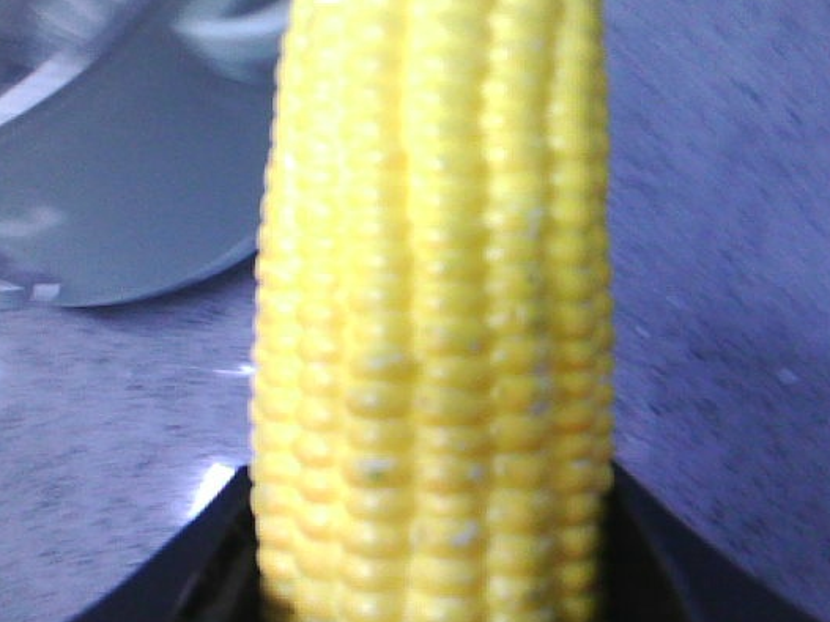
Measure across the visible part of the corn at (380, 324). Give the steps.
Real size: about 4.2 cm
Endpoints: (255, 324), (610, 324)
Apparent size = 610 - 255 = 355 px
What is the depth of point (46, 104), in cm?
19.4
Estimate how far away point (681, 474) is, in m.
0.267
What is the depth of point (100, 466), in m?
0.316
